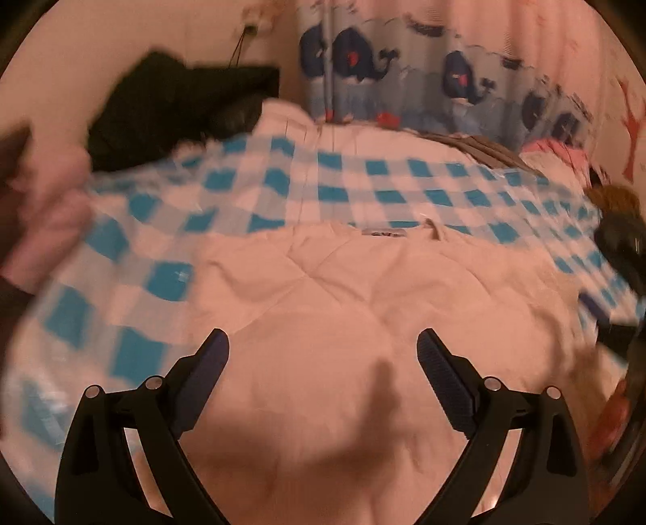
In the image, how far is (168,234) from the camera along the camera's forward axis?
0.992ft

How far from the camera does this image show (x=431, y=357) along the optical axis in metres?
0.097

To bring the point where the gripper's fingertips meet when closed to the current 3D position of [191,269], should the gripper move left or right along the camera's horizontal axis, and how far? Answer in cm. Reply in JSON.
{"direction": "left", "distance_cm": 15.2}

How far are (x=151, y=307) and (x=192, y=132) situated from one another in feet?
1.581

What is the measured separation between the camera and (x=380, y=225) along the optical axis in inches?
15.00

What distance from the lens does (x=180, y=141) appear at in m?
0.491

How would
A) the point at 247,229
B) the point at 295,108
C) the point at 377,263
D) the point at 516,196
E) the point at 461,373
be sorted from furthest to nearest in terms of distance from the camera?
the point at 295,108
the point at 516,196
the point at 247,229
the point at 377,263
the point at 461,373

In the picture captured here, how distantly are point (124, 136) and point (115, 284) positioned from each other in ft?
1.261

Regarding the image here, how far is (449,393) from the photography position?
78 mm

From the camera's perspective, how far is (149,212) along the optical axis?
315 millimetres

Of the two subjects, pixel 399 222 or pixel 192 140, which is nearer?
pixel 399 222

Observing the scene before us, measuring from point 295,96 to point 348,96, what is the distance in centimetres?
18.5

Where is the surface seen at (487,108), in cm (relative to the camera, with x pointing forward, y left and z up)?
(67.9, -65.2, 61.2)

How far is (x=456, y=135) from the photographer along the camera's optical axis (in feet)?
2.300

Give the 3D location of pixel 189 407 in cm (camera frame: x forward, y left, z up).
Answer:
(6.7, 4.5, -4.9)

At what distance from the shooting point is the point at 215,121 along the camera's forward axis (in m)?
0.487

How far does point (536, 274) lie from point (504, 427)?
0.699ft

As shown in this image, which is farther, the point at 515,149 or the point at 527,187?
the point at 515,149

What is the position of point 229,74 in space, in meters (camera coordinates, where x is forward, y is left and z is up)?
(0.513, 0.256, 0.526)

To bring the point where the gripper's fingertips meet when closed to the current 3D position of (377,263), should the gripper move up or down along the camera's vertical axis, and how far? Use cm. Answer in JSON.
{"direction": "up", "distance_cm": 3.4}

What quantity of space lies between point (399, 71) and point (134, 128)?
0.819 meters

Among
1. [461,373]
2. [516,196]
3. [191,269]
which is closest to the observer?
[461,373]

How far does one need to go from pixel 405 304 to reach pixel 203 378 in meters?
0.135

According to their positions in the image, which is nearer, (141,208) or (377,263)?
(377,263)

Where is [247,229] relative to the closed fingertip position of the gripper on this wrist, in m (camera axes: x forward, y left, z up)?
(0.206, 0.103, 0.081)

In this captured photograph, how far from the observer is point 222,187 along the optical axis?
15.10 inches

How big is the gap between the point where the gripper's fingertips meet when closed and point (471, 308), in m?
0.117
